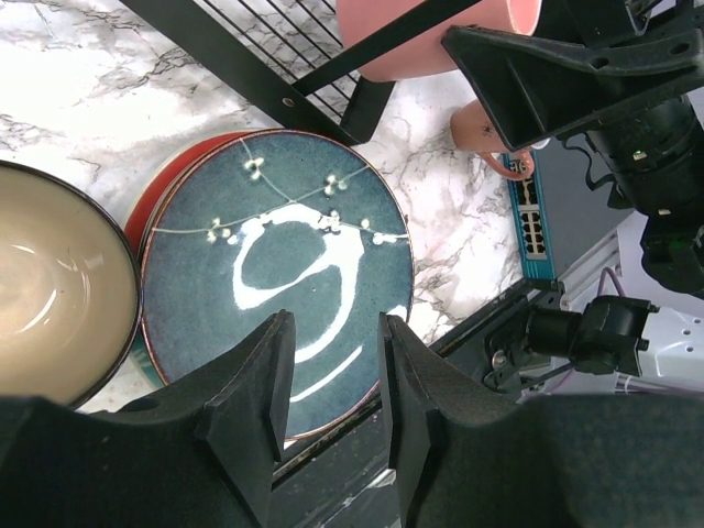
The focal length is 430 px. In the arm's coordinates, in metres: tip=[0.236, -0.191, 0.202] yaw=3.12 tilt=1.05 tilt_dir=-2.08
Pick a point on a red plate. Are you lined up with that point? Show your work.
Red plate: at (138, 222)
Spot straight below the gripper: (193, 299)
Error right in the image ≈ -0.031 m
Error up in the image ≈ 0.044 m
Image right, in the arm's axes = (cos(yaw), sin(yaw)) = (cos(3.12), sin(3.12)) = (-1.000, 0.022)
Image up, in the arm's axes = (-sin(yaw), cos(yaw)) = (-0.022, -1.000)
Move = error right × image right + error up × image up = -0.031 × (-1.000, 0.022) + 0.044 × (-0.022, -1.000) = (0.030, -0.045) m
Target = tip + move = (0.236, -0.191) + (0.030, -0.045) = (0.266, -0.236) m
Distance to move = √(0.030² + (-0.045)²) = 0.054 m
Lined up (within 0.02 m)? 0.054 ≥ 0.02, so no
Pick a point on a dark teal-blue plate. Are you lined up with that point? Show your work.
Dark teal-blue plate: at (282, 220)
Spot straight below the gripper: (193, 299)
Error right in the image ≈ 0.063 m
Error up in the image ≈ 0.052 m
Image right, in the arm's axes = (cos(yaw), sin(yaw)) = (cos(3.12), sin(3.12)) = (-1.000, 0.022)
Image up, in the arm's axes = (-sin(yaw), cos(yaw)) = (-0.022, -1.000)
Move = error right × image right + error up × image up = 0.063 × (-1.000, 0.022) + 0.052 × (-0.022, -1.000) = (-0.064, -0.051) m
Target = tip + move = (0.236, -0.191) + (-0.064, -0.051) = (0.172, -0.242) m
Distance to move = √((-0.064)² + (-0.051)²) = 0.082 m
Lined up (within 0.02 m)? 0.082 ≥ 0.02, so no
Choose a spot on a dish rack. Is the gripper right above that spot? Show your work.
Dish rack: at (275, 50)
Spot straight below the gripper: (193, 299)
Error right in the image ≈ 0.075 m
Error up in the image ≈ 0.191 m
Image right, in the arm's axes = (cos(yaw), sin(yaw)) = (cos(3.12), sin(3.12)) = (-1.000, 0.022)
Image up, in the arm's axes = (-sin(yaw), cos(yaw)) = (-0.022, -1.000)
Move = error right × image right + error up × image up = 0.075 × (-1.000, 0.022) + 0.191 × (-0.022, -1.000) = (-0.079, -0.189) m
Target = tip + move = (0.236, -0.191) + (-0.079, -0.189) = (0.157, -0.380) m
Distance to move = √((-0.079)² + (-0.189)²) = 0.205 m
Lined up (within 0.02 m)? 0.205 ≥ 0.02, so no
